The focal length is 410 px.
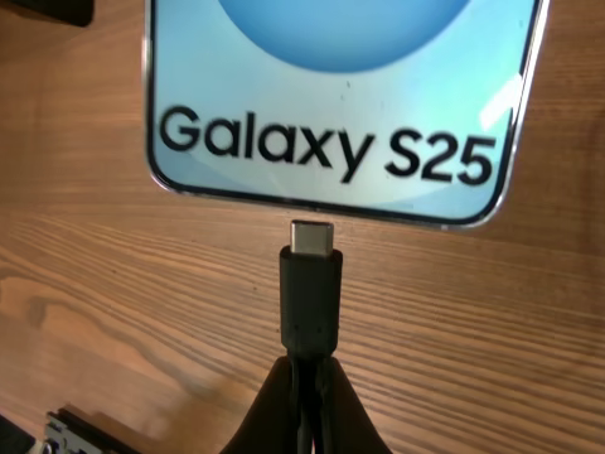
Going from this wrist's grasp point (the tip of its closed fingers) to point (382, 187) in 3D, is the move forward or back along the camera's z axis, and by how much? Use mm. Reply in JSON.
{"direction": "back", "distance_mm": 19}

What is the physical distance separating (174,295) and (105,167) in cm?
19.3

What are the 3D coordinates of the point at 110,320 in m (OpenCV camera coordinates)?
(-0.221, 0.108, 0.473)

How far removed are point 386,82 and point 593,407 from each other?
269 millimetres

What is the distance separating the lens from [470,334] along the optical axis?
10.98 inches

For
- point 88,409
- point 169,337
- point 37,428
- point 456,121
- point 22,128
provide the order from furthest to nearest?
1. point 22,128
2. point 37,428
3. point 88,409
4. point 169,337
5. point 456,121

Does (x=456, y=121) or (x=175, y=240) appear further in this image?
(x=175, y=240)

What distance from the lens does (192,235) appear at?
416 millimetres

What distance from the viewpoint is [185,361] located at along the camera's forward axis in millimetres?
409

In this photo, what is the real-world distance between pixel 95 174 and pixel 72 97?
123 mm

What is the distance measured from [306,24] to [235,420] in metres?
0.38

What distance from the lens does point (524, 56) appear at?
0.07 metres

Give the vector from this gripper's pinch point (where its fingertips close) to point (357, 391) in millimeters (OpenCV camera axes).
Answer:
(42, 93, 223)

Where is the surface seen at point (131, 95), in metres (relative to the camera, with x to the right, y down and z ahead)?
(-0.200, -0.155, 0.480)

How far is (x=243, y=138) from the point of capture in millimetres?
79

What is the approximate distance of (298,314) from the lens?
88 millimetres

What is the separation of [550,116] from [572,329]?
0.14 m

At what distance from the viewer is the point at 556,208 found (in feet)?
0.85

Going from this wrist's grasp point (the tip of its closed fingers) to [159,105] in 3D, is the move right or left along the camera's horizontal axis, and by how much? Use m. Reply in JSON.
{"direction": "left", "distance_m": 0.029}

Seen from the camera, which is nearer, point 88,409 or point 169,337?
point 169,337

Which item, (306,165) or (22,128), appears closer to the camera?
(306,165)

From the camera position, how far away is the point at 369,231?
0.32 m

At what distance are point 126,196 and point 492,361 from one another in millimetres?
405

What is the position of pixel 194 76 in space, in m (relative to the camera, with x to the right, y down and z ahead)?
(-0.021, -0.029, 0.078)

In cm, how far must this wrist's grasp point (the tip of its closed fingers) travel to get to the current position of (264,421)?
3.2

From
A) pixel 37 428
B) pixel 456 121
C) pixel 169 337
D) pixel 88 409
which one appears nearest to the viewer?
pixel 456 121

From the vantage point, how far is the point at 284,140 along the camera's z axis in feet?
0.25
